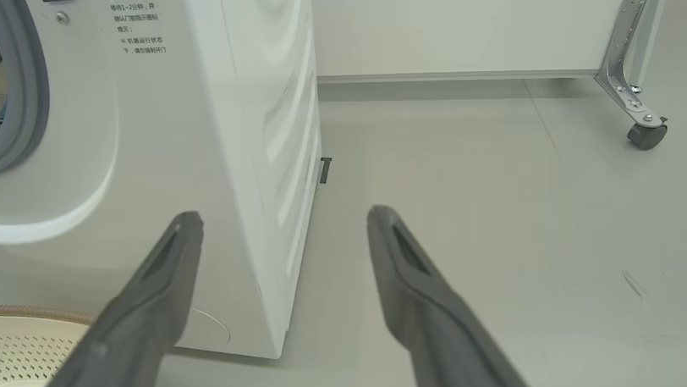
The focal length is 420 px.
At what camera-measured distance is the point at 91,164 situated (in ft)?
1.093

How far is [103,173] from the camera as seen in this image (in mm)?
326

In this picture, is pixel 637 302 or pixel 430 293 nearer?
pixel 430 293

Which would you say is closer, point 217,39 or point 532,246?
point 217,39

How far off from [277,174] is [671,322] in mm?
533

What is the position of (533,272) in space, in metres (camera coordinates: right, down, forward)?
(0.267, 0.112, 0.634)

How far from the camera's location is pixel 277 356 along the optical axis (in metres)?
0.509

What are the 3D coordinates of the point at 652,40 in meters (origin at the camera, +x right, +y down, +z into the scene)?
(0.602, -0.300, 0.855)

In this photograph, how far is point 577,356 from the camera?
54.3cm

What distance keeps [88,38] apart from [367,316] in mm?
474

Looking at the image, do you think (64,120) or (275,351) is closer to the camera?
(64,120)

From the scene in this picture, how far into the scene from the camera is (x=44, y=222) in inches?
15.47

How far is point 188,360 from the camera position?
0.536m

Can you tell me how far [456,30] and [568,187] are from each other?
35.4 cm

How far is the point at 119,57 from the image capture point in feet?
0.813

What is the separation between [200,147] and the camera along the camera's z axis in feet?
0.970

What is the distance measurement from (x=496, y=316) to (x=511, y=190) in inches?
9.98
